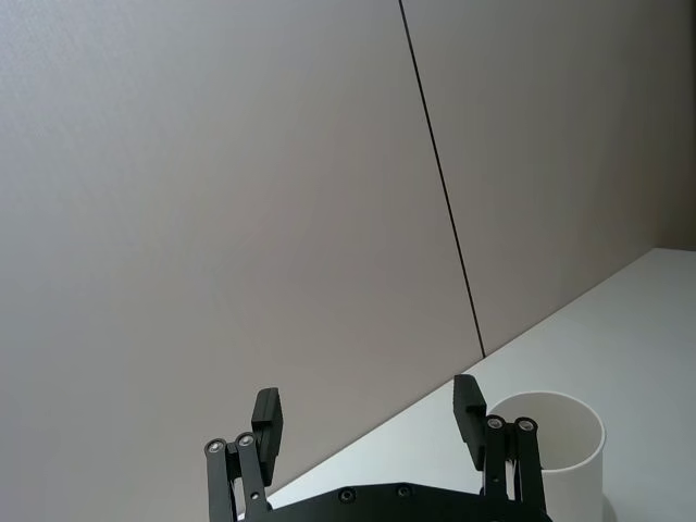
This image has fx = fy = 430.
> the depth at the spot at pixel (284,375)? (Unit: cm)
48.5
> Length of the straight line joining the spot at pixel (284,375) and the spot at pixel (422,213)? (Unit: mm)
259
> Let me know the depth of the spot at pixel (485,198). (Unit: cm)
58.9
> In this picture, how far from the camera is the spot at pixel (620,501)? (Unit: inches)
14.6
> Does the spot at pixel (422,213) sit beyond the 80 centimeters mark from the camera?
no
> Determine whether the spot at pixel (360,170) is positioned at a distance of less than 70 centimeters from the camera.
yes
